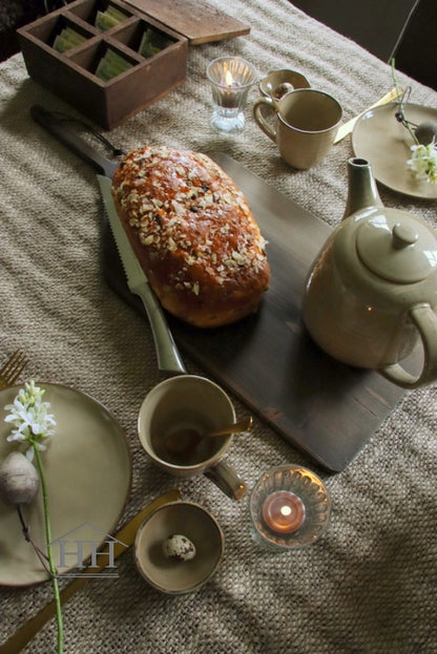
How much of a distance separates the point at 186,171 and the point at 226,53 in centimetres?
48

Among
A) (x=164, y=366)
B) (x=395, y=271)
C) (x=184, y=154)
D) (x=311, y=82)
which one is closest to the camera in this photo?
(x=395, y=271)

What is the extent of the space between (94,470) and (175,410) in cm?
11

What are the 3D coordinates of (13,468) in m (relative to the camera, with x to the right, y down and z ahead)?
(-0.21, 0.14, 0.55)

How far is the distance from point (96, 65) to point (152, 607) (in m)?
0.87

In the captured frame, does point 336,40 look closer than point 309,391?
No

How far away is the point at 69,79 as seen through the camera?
924mm

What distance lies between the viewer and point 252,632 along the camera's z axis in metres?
0.54

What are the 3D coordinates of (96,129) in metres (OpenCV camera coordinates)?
(-0.22, -0.35, 0.96)

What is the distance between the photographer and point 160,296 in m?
0.71

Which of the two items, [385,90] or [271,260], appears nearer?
[271,260]

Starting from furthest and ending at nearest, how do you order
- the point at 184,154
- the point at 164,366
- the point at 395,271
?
1. the point at 184,154
2. the point at 164,366
3. the point at 395,271

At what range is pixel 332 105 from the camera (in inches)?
35.5

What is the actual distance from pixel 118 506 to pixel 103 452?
6 cm

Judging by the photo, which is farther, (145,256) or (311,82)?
(311,82)

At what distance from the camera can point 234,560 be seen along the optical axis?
575mm

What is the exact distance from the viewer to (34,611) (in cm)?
53

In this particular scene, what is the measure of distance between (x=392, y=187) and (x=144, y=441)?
0.60m

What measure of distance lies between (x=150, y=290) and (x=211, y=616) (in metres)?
0.39

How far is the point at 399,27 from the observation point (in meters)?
1.83

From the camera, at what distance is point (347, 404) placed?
67 cm

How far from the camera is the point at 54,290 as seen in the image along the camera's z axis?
2.54 ft

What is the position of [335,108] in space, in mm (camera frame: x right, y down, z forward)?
(193, -360, 898)
